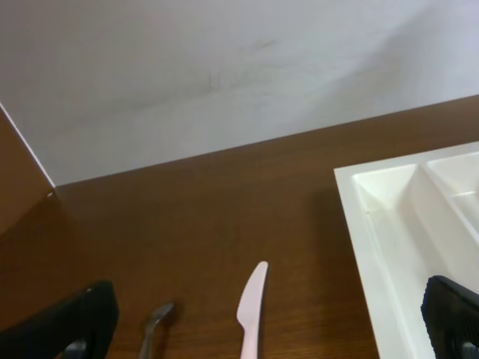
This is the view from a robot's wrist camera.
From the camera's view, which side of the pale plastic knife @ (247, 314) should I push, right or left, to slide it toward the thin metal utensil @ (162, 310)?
Right.
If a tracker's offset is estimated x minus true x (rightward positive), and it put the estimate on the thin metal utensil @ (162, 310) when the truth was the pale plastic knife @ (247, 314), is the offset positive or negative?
Negative.
